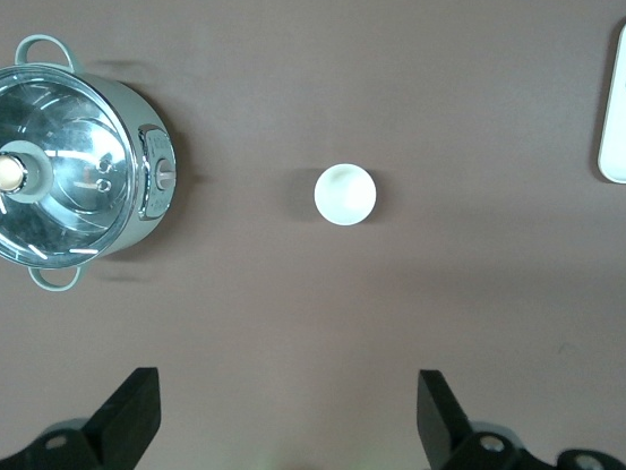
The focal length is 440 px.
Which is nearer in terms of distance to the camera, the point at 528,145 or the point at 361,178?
the point at 361,178

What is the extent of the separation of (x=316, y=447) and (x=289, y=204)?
1.297 ft

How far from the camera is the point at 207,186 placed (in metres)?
0.643

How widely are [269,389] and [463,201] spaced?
0.412m

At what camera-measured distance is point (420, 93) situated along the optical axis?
0.597 metres

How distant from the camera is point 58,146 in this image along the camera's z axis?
58.4cm

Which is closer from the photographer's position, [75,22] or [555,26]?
[555,26]

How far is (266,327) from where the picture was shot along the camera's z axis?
677 millimetres

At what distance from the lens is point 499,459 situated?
0.101 metres

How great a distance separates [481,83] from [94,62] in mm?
544

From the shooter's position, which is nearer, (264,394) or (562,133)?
(562,133)

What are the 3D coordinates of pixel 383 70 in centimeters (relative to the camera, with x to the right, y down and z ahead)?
(9.6, -22.5, 59.5)

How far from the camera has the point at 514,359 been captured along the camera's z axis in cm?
65.7

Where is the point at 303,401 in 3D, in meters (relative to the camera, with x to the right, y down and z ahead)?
(-0.014, 0.262, 0.695)

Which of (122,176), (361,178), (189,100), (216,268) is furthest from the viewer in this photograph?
(216,268)

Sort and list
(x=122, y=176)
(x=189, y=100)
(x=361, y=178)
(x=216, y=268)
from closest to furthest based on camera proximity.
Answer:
(x=361, y=178) < (x=122, y=176) < (x=189, y=100) < (x=216, y=268)

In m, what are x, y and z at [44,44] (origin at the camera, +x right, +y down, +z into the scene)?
(-0.382, -0.271, 0.617)

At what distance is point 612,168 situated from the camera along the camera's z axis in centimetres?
58.8

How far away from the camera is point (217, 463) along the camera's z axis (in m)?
0.728

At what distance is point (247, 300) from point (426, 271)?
10.68 inches

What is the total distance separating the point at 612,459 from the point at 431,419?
0.046m

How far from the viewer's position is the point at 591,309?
2.082ft

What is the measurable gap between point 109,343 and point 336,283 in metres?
0.378
